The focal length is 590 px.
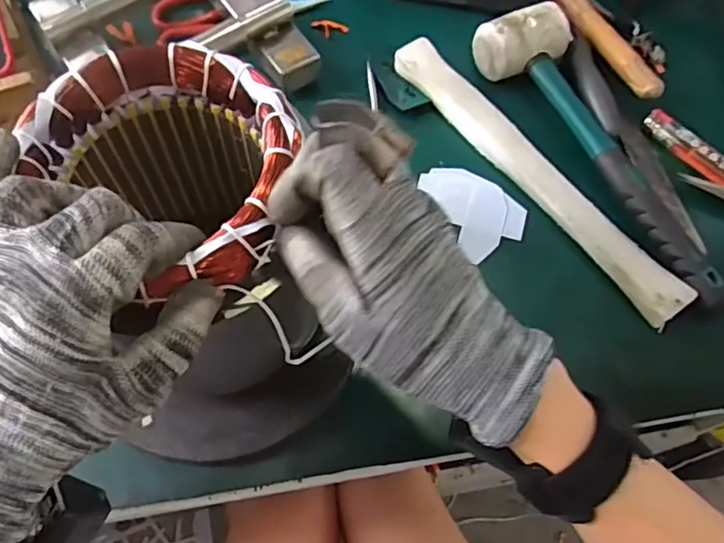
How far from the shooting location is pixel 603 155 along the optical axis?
0.46 metres

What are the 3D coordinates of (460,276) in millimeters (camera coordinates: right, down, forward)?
(41, 2, 247)

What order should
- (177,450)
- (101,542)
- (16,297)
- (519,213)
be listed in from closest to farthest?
(16,297)
(177,450)
(519,213)
(101,542)

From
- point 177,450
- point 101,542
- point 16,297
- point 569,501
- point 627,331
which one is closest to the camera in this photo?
point 16,297

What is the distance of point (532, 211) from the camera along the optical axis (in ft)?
1.50

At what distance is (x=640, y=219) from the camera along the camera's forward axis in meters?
0.44

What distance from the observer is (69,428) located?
227mm

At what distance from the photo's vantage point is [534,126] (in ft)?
1.64

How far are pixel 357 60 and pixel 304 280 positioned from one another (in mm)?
329

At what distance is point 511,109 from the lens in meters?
0.51

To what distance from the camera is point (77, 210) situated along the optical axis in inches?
8.99

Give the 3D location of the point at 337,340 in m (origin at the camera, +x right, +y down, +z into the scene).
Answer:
(-0.010, 0.030, 0.251)

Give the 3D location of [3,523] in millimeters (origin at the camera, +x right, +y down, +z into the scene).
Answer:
(-139, 98, 222)

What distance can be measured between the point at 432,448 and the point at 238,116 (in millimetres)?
233

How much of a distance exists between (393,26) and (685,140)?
0.858ft

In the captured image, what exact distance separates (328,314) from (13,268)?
0.12m

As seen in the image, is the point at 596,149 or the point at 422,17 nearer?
the point at 596,149

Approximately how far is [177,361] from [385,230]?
10.1 cm

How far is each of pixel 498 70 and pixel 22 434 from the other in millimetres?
428

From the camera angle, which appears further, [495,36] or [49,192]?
[495,36]

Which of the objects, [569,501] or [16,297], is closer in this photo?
[16,297]

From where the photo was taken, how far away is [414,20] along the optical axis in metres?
0.54

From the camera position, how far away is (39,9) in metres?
0.51
